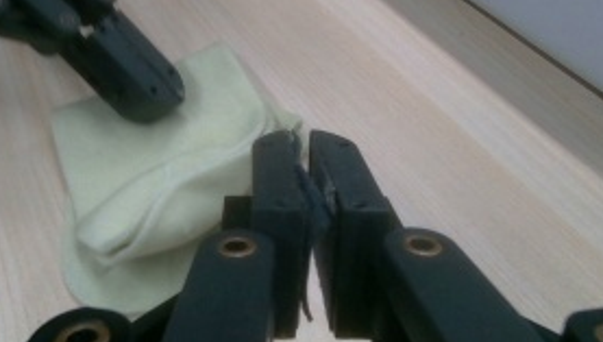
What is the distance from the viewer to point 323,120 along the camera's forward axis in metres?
0.198

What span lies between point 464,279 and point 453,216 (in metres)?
0.123

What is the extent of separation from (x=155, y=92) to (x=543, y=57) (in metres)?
0.168

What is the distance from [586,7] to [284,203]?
16.6 cm

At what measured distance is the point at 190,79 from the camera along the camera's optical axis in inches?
7.90

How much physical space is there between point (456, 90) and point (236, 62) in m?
0.095

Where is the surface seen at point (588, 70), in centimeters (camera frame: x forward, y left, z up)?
(19.6, -11.3, 4.0)

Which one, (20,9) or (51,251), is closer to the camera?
(20,9)

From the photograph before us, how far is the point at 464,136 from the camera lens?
0.194 meters

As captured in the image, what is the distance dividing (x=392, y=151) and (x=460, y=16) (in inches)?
3.47

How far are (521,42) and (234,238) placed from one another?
0.202 m

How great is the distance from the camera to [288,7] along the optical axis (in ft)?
0.773

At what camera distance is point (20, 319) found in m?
0.154

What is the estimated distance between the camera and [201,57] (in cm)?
20.7

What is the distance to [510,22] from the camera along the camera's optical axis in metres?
0.216

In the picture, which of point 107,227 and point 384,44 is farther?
point 384,44

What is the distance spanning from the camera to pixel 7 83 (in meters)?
0.208

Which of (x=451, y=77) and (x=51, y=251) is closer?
(x=51, y=251)

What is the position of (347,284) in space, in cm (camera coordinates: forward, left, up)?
(7.2, -0.7, -1.7)

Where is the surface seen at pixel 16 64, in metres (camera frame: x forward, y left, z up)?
(0.215, 0.139, 0.052)

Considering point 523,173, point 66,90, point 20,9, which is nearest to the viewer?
point 20,9

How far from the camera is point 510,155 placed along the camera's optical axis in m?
0.189

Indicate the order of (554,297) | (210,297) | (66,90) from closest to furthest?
(210,297) → (554,297) → (66,90)
